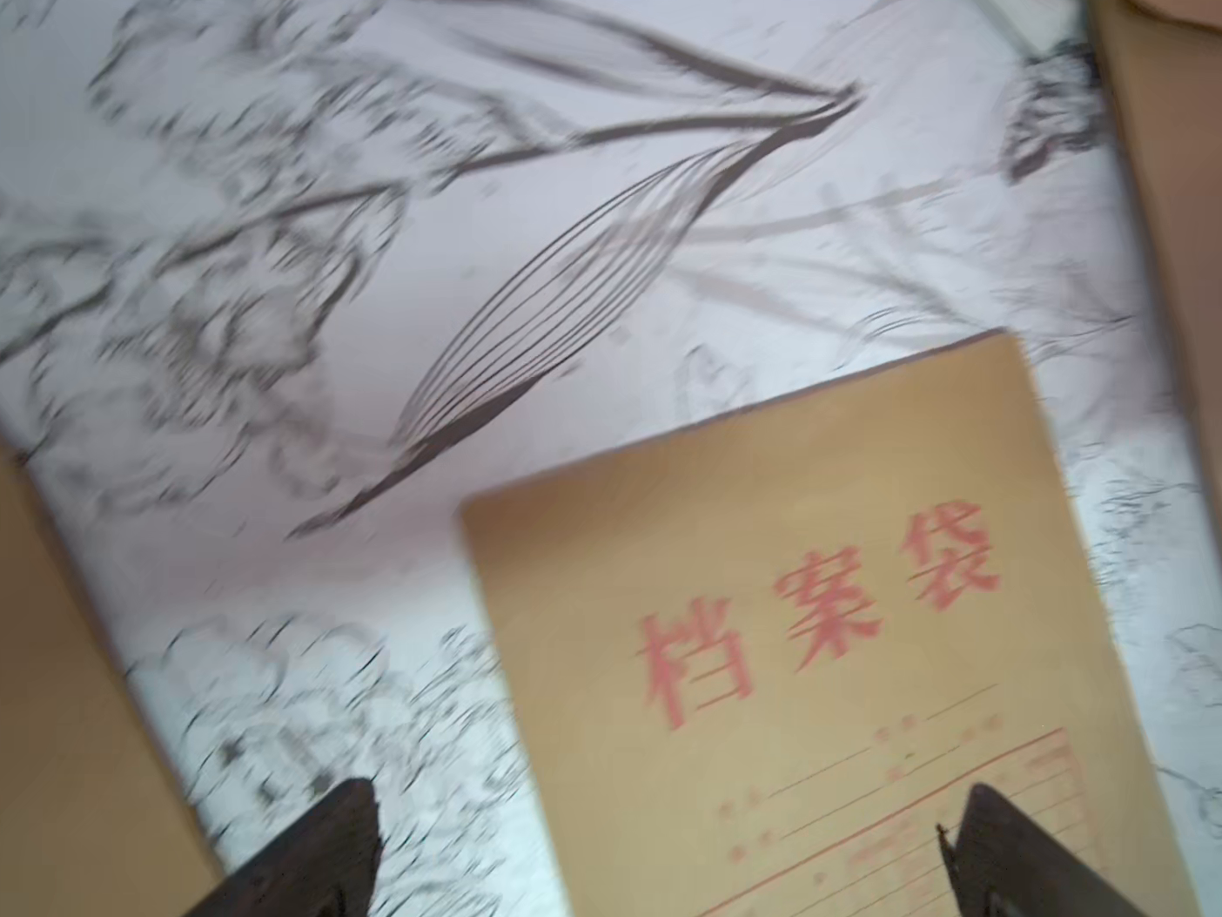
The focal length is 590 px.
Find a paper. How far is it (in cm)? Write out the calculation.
Location: (798, 613)
Edge pixels: (546, 810), (1107, 637)
Size in pixels = sqrt((1107 - 546)**2 + (810 - 637)**2) = 587 px
True size ~ 23.9 cm
Distance from the camera = focal length * true size / size in pixels = 590 * 23.9 / 587 = 24.0 cm
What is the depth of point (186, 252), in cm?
19.2
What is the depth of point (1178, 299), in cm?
27.2
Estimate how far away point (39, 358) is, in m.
0.181
